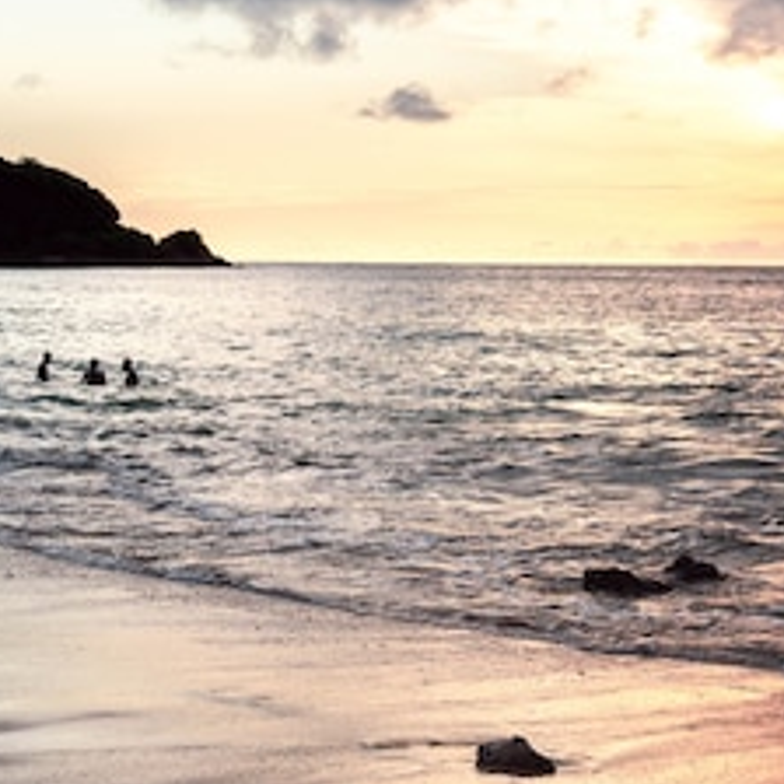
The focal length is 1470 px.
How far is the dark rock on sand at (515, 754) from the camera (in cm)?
658.6
